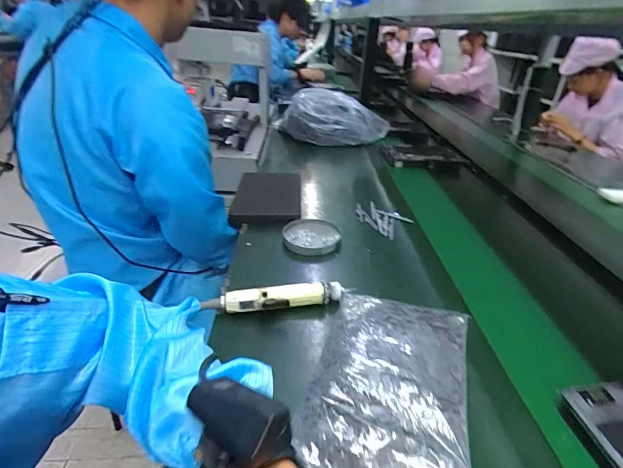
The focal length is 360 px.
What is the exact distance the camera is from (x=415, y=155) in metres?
1.187

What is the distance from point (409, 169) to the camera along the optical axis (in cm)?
114.7

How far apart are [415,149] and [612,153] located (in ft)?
4.248

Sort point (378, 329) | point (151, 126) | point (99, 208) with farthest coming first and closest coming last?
point (99, 208)
point (151, 126)
point (378, 329)

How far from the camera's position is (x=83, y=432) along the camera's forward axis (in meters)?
1.132

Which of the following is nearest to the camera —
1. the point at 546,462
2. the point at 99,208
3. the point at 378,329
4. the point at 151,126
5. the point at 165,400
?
the point at 165,400

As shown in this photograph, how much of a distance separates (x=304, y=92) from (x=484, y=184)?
71.2 cm

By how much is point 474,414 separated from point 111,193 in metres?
0.663

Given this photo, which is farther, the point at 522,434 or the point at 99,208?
the point at 99,208

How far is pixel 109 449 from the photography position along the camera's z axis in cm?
111.0

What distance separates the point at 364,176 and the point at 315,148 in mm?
295

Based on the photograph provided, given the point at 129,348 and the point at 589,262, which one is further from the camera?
the point at 589,262

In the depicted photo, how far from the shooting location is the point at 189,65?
149.7cm

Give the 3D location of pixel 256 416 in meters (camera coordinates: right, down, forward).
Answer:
(-0.031, 0.106, 0.212)

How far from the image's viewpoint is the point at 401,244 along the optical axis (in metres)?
0.734

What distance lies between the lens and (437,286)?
586mm

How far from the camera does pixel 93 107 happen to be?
0.581m

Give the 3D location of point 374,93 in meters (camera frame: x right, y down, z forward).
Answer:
(0.436, -0.944, 2.390)

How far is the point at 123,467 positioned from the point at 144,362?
3.428 ft

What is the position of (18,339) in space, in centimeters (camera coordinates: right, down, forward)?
(-18.2, 6.6, 24.1)

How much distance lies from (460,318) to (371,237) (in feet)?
0.935

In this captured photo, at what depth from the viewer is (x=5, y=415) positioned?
24.2 cm

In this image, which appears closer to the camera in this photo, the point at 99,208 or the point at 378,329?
the point at 378,329
